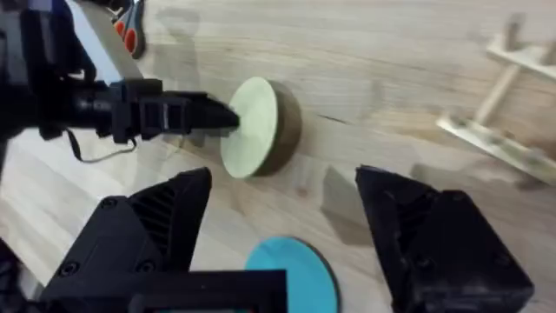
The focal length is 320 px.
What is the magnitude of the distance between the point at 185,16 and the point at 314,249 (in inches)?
14.59

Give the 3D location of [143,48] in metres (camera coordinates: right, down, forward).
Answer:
(-0.221, -0.167, 0.509)

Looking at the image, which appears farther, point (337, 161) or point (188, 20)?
point (188, 20)

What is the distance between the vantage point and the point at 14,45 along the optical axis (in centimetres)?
29.1

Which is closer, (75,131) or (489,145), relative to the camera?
(489,145)

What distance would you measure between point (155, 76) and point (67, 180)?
0.982 feet

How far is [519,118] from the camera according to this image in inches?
9.76

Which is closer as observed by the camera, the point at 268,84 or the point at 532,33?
the point at 532,33

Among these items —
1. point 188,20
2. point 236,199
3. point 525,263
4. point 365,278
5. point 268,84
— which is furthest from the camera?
point 188,20

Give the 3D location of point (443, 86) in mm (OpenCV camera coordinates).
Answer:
(142, -58, 279)

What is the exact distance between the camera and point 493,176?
0.835 ft

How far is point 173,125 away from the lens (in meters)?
0.339

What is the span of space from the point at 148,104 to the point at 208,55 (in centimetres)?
13.6

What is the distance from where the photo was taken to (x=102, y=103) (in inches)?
13.72

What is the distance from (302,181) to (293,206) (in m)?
0.030

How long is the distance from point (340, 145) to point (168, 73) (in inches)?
11.58

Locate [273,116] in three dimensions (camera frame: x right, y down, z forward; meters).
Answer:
(-0.009, -0.039, 0.340)

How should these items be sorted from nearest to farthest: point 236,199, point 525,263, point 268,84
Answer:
point 525,263
point 268,84
point 236,199

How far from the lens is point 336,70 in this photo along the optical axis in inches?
13.13

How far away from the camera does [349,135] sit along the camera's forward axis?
32.0 centimetres

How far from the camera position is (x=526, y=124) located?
24.6 centimetres

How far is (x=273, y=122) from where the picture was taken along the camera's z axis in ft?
1.112

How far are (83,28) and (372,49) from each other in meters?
0.299
